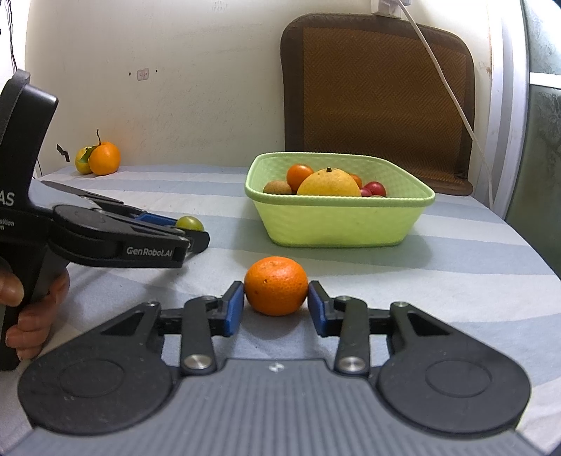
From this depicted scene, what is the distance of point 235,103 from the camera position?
18.56 inches

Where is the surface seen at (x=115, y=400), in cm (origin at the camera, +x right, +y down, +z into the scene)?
(-3.4, 3.6, 3.8)

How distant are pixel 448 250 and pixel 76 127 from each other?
0.886 metres

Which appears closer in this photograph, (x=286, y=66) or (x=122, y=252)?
(x=122, y=252)

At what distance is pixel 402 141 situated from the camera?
1.406ft

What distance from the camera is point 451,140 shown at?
406mm

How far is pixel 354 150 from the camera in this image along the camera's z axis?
453 mm

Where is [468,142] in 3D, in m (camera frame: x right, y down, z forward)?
(0.381, -0.168, 0.401)

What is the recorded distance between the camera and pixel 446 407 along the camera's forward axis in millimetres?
36

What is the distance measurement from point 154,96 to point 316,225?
1.642 ft

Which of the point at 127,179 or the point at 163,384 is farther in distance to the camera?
the point at 127,179

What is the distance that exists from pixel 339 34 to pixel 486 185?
418 mm

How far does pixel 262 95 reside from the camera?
45.7cm

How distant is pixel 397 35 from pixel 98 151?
67.7cm

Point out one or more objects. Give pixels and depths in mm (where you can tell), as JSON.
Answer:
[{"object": "white cable", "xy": [449, 91]}, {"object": "green fruit", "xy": [189, 223]}, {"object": "large yellow citrus", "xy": [330, 182], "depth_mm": 229}, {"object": "light green basket", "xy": [337, 200]}, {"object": "brown woven mat", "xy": [379, 102], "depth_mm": 404}, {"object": "orange mandarin", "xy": [276, 286], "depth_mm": 134}]

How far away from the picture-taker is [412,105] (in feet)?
1.292

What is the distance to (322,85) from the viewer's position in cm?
40.8

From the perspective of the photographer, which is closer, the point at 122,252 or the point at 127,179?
the point at 122,252
